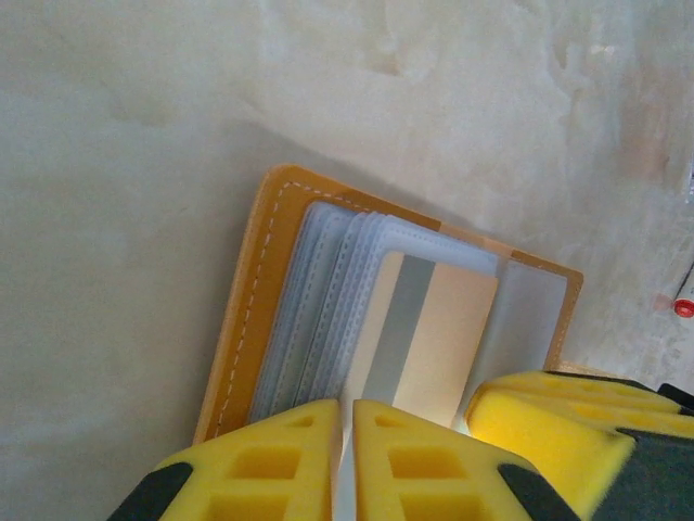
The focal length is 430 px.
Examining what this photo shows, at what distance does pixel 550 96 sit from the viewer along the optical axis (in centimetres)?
14.9

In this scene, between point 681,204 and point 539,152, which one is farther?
point 681,204

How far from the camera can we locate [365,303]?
0.085 metres

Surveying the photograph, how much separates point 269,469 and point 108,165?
2.21 inches

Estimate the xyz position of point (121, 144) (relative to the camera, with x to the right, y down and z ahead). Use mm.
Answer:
(-35, -19, 68)

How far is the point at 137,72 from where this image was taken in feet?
0.220

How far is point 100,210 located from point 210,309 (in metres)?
0.027

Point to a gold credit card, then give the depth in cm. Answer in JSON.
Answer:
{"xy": [448, 329], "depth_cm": 11.1}

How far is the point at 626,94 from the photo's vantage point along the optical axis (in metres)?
0.191

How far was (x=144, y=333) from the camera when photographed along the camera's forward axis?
77 millimetres

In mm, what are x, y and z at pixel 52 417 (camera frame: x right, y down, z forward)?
(-48, 25, 70)

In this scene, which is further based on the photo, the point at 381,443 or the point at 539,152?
the point at 539,152

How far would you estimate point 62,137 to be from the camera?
0.063m

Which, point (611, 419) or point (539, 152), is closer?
point (611, 419)

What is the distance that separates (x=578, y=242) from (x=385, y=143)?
134mm

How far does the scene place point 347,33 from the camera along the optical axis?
90 millimetres

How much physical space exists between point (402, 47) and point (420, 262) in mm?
52

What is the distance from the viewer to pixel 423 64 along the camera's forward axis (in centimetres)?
10.6
